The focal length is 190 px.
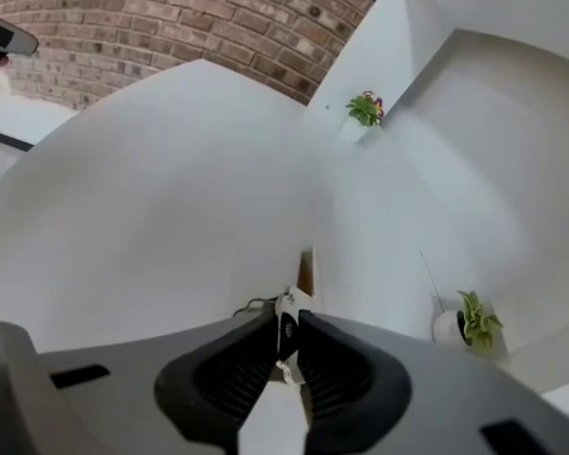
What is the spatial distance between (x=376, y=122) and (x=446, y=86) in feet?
0.960

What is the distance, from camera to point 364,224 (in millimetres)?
279

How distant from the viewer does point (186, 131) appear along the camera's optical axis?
21.3 cm

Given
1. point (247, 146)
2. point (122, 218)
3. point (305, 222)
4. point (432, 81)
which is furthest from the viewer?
point (432, 81)

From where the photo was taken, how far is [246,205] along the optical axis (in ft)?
0.629

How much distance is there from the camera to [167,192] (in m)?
0.155

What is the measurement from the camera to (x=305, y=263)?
182mm

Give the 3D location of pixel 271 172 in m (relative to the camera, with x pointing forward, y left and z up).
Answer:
(0.245, 0.018, 0.071)

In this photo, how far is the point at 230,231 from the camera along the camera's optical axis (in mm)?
166

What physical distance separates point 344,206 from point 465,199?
32.5cm

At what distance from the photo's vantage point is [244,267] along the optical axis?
0.154 m

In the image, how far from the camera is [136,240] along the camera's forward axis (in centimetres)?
12.2

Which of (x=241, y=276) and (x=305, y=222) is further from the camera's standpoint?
(x=305, y=222)

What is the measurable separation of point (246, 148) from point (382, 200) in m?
0.287

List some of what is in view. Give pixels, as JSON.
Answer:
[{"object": "metal clip", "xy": [287, 319]}]

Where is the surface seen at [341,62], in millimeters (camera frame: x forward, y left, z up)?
(426, -159, 464)

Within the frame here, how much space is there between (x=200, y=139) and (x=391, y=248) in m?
0.314

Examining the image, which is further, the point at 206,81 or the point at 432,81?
the point at 432,81
